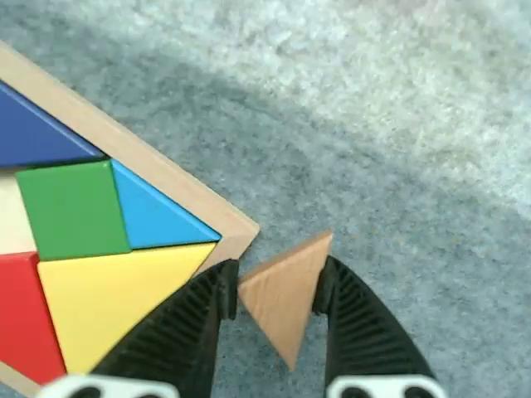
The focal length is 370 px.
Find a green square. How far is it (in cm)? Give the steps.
Location: (70, 201)
Edges: (62, 166), (83, 256)
Apparent size = √((83 − 62)² + (256 − 166)²) = 92 px
Actual size ≈ 3.4 cm
Depth = focal length × actual size ÷ apparent size = 370 × 3.4 ÷ 92 = 13.7 cm
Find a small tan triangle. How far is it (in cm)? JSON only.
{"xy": [292, 283], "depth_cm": 12.4}
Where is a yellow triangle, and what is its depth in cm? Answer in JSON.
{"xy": [98, 296], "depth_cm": 14.5}
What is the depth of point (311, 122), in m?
0.139
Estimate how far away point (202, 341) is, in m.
0.088
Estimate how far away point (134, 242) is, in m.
0.140
